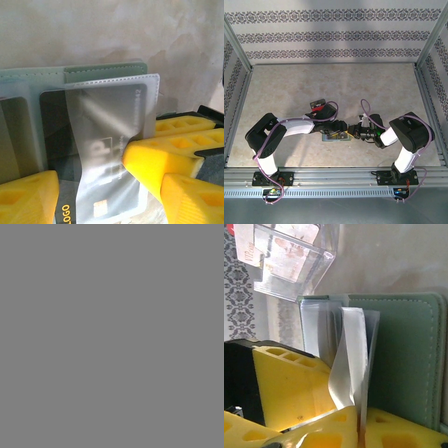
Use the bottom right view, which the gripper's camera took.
Prompt: hmm, the card holder at pixel (405, 346)... left of my hand or right?
Response: right

Prompt: Tell me the distance from the viewpoint to the card holder at pixel (405, 346). No need to be exact.
Response: 3 in

